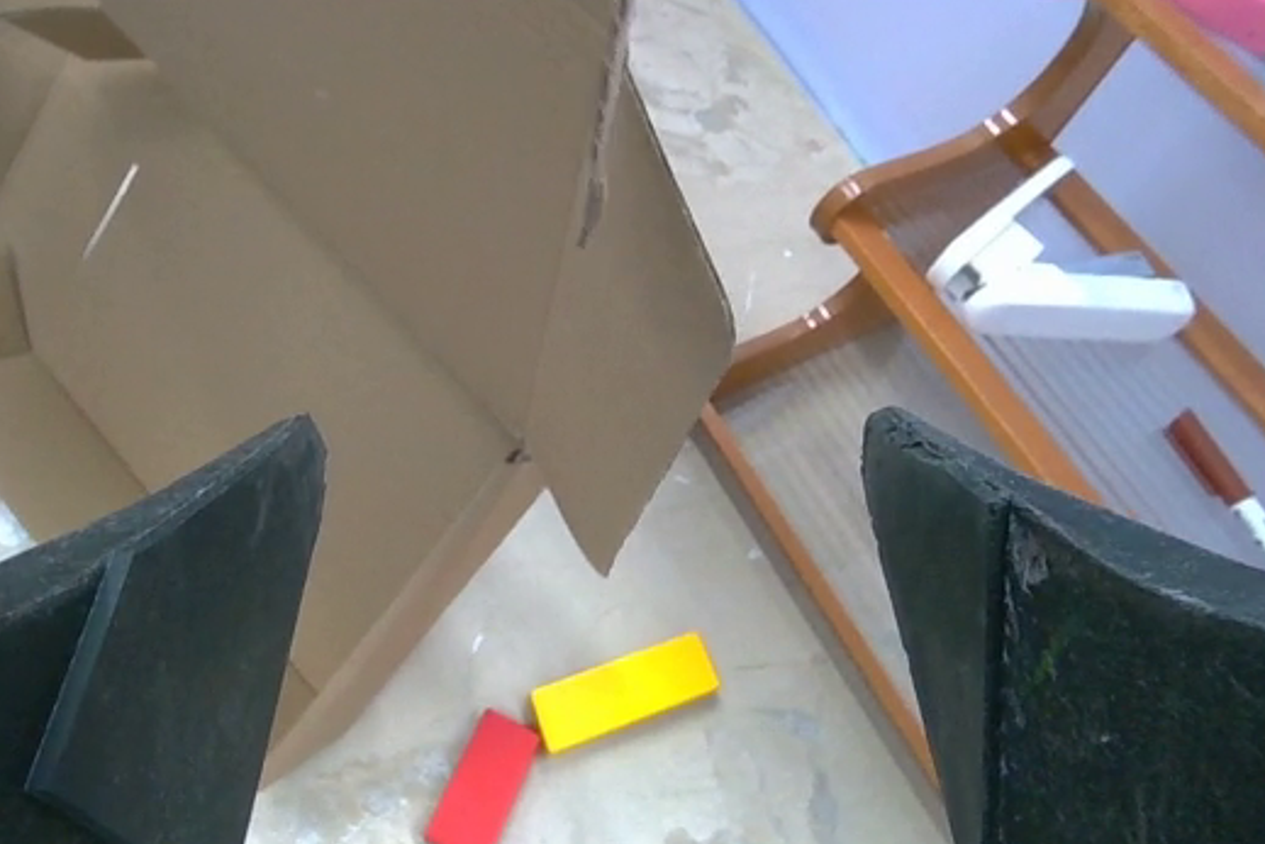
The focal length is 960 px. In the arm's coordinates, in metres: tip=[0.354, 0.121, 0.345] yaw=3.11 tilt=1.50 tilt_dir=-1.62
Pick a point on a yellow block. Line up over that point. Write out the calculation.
Yellow block: at (649, 681)
Where the gripper would land: (461, 785)
Offset right in the image ≈ 0.085 m
Offset up in the image ≈ 0.047 m
Image right, in the arm's axes = (cos(yaw), sin(yaw)) = (cos(3.11), sin(3.11)) = (-1.000, 0.032)
Image up, in the arm's axes = (-sin(yaw), cos(yaw)) = (-0.032, -1.000)
Move = offset right * image right + offset up * image up = 0.085 * (-1.000, 0.032) + 0.047 * (-0.032, -1.000) = (-0.087, -0.044) m
New position = tip + move = (0.354, 0.121) + (-0.087, -0.044) = (0.267, 0.077) m
Distance to move = sqrt((-0.087)^2 + (-0.044)^2) = 0.097 m
Lined up before the move (within 0.02 m)? 0.097 >= 0.02, so no
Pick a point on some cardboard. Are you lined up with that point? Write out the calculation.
Cardboard: at (269, 252)
Where the gripper would land: (461, 785)
Offset right in the image ≈ -0.104 m
Offset up in the image ≈ 0.194 m
Image right, in the arm's axes = (cos(yaw), sin(yaw)) = (cos(3.11), sin(3.11)) = (-1.000, 0.032)
Image up, in the arm's axes = (-sin(yaw), cos(yaw)) = (-0.032, -1.000)
Move = offset right * image right + offset up * image up = -0.104 * (-1.000, 0.032) + 0.194 * (-0.032, -1.000) = (0.098, -0.197) m
New position = tip + move = (0.354, 0.121) + (0.098, -0.197) = (0.452, -0.076) m
Distance to move = sqrt(0.098^2 + (-0.197)^2) = 0.220 m
Lined up (within 0.02 m)? 0.220 >= 0.02, so no
